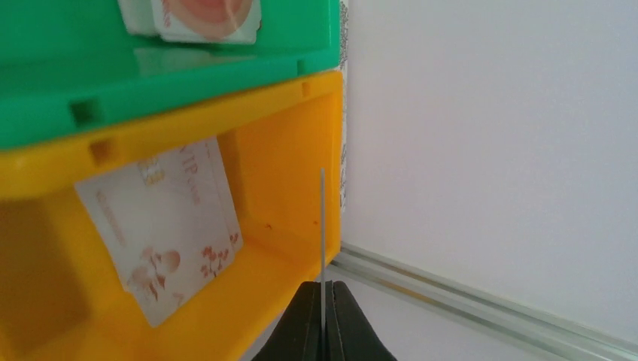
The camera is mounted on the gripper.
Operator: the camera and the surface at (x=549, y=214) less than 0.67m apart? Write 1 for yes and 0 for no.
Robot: 1
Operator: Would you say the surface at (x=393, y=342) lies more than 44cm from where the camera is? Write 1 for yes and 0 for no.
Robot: 0
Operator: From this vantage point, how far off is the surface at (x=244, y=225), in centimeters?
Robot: approximately 22.7cm
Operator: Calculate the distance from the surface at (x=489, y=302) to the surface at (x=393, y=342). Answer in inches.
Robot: approximately 4.4in
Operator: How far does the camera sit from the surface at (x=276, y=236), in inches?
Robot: approximately 8.6in
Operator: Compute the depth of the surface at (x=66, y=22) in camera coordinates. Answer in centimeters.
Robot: approximately 13.0cm
